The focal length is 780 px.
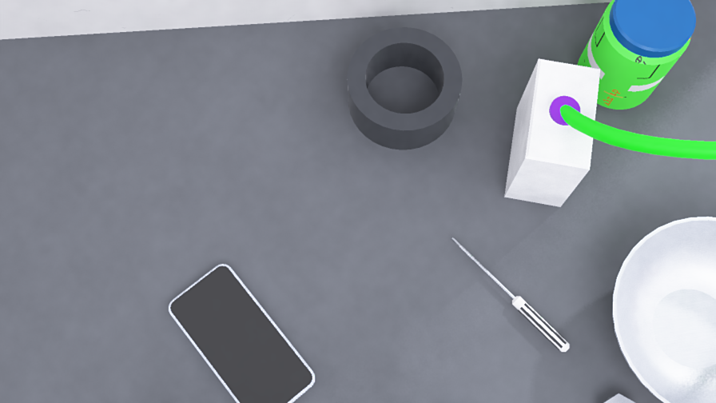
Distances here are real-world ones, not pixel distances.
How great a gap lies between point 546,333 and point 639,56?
263 millimetres

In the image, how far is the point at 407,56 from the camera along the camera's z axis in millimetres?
786

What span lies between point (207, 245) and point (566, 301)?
1.129ft

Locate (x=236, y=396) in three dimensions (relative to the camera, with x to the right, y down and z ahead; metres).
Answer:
(-0.109, 0.173, 0.695)

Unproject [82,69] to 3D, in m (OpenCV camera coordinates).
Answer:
(-0.285, -0.136, 0.808)

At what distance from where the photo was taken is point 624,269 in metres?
0.678

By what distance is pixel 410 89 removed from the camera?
799mm

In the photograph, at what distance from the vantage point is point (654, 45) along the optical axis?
68.0cm

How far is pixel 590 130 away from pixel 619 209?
0.488ft

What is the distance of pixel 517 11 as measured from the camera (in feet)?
2.715

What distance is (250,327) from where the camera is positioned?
714 mm

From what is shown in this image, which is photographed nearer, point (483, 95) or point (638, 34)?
point (638, 34)

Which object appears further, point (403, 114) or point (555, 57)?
point (555, 57)

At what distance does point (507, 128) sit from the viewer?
2.575 feet

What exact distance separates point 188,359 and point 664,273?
0.448 metres

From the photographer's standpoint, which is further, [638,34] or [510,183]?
[510,183]

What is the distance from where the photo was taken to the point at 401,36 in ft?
2.507
